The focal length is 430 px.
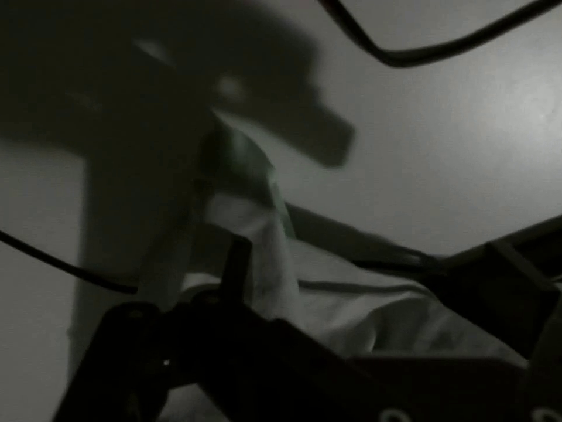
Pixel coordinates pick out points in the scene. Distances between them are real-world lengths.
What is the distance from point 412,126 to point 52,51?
0.145 m

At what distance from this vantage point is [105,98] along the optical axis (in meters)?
0.168

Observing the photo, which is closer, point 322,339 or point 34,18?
point 34,18

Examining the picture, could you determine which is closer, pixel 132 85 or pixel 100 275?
pixel 132 85

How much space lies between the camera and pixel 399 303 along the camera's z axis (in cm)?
20.4

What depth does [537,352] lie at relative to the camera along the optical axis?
3.45 inches

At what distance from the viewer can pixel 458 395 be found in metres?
0.084

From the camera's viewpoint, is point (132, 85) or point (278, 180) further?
point (278, 180)

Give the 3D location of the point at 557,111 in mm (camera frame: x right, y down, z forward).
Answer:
(123, -44, 191)

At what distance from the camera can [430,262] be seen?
0.234m

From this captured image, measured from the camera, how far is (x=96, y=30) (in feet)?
0.507

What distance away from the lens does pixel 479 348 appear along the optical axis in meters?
0.190

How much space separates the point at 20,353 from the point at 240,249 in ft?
0.584

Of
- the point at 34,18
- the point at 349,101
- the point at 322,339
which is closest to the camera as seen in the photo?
the point at 34,18

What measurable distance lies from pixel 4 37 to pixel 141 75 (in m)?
0.047

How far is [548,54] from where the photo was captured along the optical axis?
176 millimetres

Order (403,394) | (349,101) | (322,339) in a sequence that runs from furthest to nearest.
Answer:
(322,339) → (349,101) → (403,394)

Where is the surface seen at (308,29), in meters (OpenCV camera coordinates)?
(0.010, -0.068, 0.161)

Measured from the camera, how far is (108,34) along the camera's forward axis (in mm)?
156

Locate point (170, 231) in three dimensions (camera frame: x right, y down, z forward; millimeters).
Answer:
(-53, 10, 205)

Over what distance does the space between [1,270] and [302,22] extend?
18.2 cm

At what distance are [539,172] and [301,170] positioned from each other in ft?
0.385

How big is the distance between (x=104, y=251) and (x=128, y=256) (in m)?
0.011
